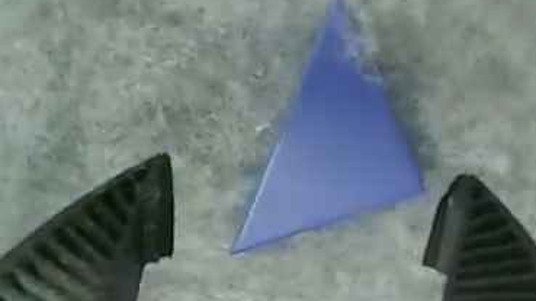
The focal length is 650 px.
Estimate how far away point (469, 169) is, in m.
0.15
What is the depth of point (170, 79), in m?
0.16
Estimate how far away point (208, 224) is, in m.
0.17
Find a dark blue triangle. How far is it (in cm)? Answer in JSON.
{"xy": [333, 140], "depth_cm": 15.4}
